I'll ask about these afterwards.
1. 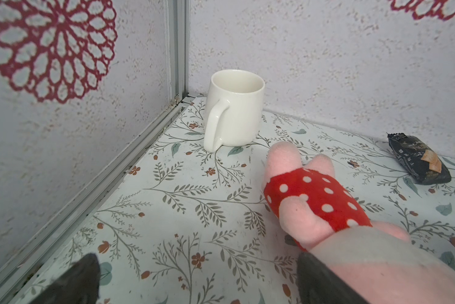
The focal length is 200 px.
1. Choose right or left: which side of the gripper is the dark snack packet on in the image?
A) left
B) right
B
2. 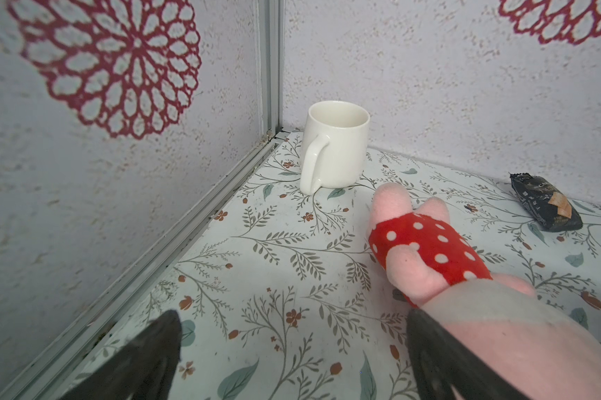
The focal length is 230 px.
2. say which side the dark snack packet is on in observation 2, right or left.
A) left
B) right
B
